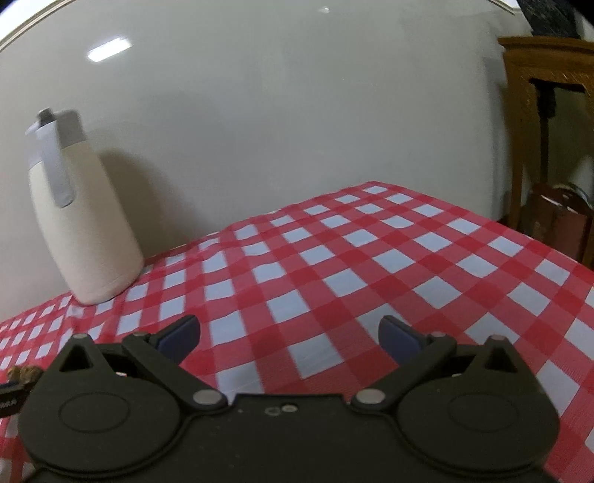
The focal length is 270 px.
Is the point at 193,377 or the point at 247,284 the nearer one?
the point at 193,377

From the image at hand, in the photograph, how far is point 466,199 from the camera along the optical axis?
25.52 inches

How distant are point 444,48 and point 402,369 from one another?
0.744 m

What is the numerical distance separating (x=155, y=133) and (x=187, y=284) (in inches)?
10.02

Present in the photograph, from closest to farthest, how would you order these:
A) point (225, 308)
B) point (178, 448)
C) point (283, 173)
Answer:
point (178, 448) → point (225, 308) → point (283, 173)

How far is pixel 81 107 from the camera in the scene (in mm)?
307

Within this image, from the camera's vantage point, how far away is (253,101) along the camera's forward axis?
0.402 metres

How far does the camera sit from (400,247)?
27.0 centimetres

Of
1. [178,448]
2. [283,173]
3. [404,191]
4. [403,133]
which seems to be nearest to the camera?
[178,448]

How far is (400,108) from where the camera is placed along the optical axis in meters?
0.484

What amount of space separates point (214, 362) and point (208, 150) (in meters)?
0.337

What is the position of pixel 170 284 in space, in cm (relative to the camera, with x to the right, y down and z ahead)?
(-14.6, 3.9, 31.4)

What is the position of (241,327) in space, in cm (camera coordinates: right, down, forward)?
(-4.1, 6.3, 22.2)

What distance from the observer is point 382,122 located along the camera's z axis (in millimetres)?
485

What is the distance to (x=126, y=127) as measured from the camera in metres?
0.351

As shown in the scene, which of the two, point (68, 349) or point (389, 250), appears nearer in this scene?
point (68, 349)

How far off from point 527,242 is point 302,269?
249 millimetres

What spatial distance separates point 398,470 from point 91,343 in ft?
0.308

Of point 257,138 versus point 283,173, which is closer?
point 257,138

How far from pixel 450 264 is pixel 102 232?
39.3 centimetres

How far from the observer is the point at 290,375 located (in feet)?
0.556

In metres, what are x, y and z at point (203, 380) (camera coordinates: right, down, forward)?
(-0.063, 0.093, 0.177)

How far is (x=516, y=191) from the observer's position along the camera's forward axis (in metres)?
0.563
